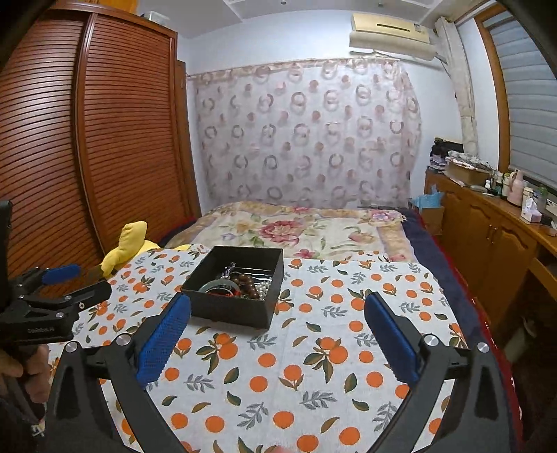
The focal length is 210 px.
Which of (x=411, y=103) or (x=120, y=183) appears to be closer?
(x=120, y=183)

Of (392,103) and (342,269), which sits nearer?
(342,269)

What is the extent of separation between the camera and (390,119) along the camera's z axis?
1.620 metres

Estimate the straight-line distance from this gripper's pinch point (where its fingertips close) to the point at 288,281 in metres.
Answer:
0.247

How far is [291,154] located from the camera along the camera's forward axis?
2.019 m

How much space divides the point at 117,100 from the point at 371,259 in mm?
1325

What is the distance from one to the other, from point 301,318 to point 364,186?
6.519ft

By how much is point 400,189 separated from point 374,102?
903mm

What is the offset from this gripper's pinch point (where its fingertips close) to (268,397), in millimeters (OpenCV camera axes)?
(-11, 140, 56)

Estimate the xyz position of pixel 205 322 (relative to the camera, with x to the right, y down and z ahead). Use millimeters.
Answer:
(-107, 131, 291)

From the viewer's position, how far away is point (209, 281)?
14.35 inches

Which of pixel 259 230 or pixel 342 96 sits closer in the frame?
pixel 259 230

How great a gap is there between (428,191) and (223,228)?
76.36 inches

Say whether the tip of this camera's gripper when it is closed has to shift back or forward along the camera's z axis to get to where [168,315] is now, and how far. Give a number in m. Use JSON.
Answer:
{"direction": "back", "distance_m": 0.044}

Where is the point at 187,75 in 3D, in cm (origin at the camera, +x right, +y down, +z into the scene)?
(-103.9, -183.6, 179.5)

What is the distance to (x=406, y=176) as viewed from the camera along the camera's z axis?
1803 mm

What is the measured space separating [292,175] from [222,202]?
863 mm

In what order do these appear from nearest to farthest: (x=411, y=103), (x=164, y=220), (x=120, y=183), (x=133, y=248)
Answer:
1. (x=133, y=248)
2. (x=120, y=183)
3. (x=164, y=220)
4. (x=411, y=103)

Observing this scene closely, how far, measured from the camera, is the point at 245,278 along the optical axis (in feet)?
1.134

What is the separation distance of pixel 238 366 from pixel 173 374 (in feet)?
0.289

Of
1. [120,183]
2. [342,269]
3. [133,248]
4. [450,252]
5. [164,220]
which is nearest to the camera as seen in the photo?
[342,269]

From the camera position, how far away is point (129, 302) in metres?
0.322

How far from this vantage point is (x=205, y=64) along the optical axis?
5.663 ft

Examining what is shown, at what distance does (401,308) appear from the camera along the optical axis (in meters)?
0.279

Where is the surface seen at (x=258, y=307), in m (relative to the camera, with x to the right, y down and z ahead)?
(-0.024, 0.090, 0.258)

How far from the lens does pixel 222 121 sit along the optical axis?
1978mm

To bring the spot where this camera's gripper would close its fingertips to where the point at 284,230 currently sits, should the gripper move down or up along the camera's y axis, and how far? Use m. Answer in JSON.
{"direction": "up", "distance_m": 0.062}
